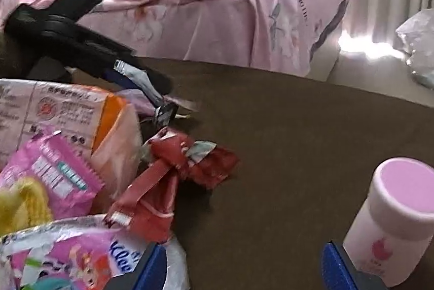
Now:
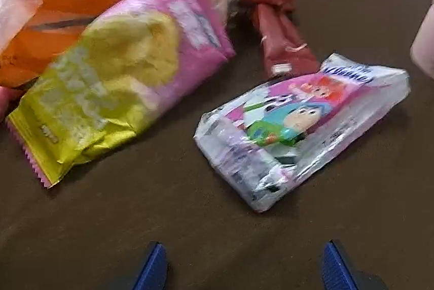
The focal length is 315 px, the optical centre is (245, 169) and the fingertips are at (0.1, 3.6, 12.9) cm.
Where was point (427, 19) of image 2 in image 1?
[359, 215]
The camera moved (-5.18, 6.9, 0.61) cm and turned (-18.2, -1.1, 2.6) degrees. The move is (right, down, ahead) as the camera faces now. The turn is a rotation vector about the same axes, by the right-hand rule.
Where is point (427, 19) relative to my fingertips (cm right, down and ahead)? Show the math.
Match in image 1: (359, 215)
Lens distortion: too large to triangulate
Depth ≈ 17.0 cm
Right of the camera ≈ 12.4 cm
Down from the camera ≈ -10.2 cm
From the fingertips = (right, down, depth) − fingertips = (12.4, -10.2, 17.0) − (0.1, 3.6, 12.9) = (12.3, -13.8, 4.1) cm
Between the fingers? no
